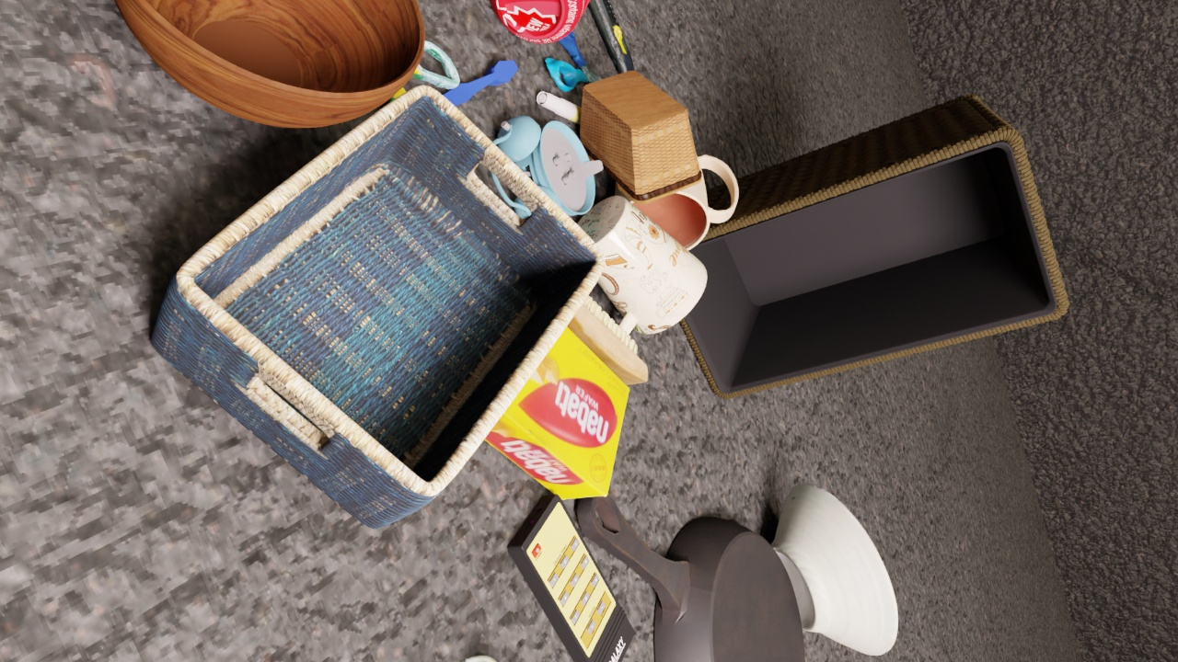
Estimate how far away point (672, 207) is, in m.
0.716
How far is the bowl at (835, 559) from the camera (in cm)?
83.5
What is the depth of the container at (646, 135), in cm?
68.5
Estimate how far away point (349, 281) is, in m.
0.393
